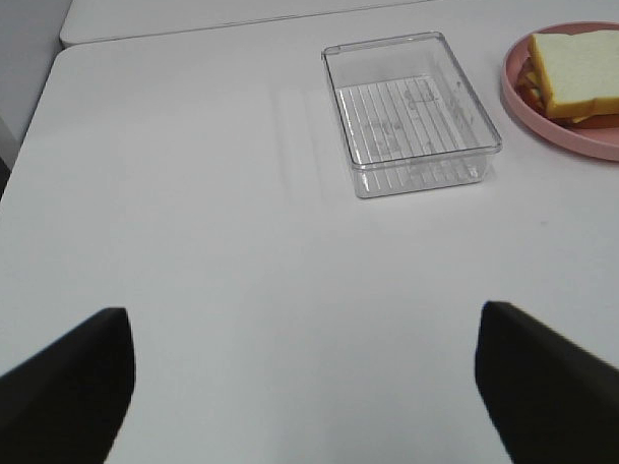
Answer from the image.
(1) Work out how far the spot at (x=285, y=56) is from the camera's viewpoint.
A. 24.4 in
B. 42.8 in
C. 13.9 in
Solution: A
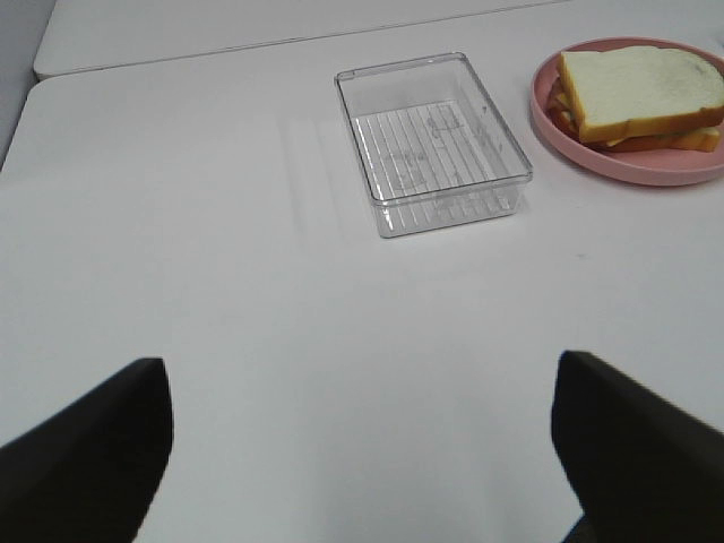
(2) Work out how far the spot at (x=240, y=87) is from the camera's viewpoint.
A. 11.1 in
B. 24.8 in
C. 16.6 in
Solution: B
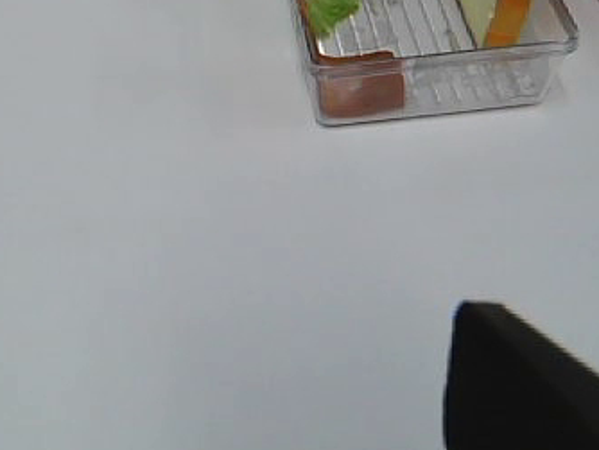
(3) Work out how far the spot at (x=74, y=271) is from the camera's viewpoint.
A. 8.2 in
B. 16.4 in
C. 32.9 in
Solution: B
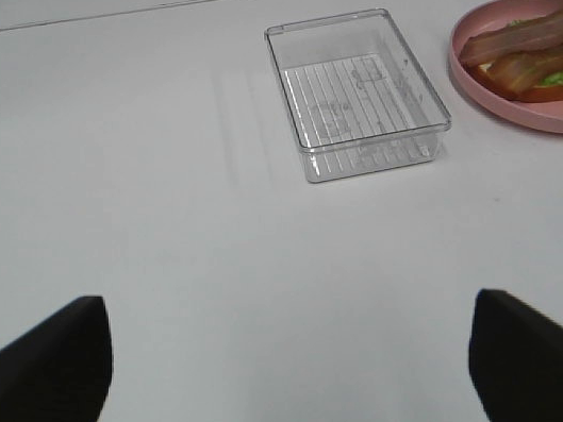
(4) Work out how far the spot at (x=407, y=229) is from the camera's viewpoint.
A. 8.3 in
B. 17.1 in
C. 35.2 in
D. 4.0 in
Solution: B
